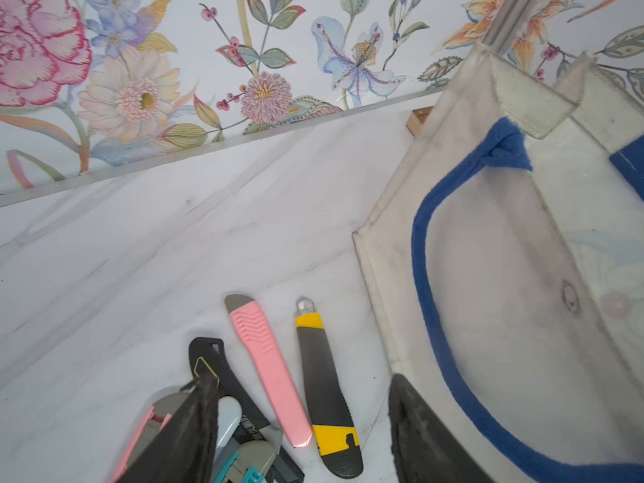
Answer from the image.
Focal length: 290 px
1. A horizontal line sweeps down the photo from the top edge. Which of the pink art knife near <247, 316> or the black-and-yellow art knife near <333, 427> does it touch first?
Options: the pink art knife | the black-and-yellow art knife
the pink art knife
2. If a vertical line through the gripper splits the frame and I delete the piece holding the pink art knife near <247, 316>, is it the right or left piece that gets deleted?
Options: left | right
left
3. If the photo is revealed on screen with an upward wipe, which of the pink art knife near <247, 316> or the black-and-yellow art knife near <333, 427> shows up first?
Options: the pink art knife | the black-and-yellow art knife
the black-and-yellow art knife
